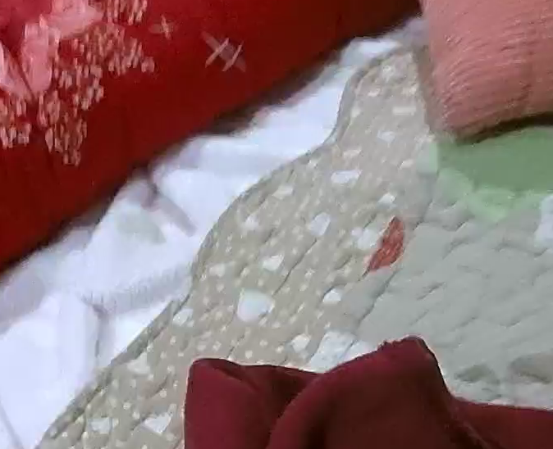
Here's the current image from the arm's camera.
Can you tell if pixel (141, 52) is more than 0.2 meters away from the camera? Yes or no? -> yes
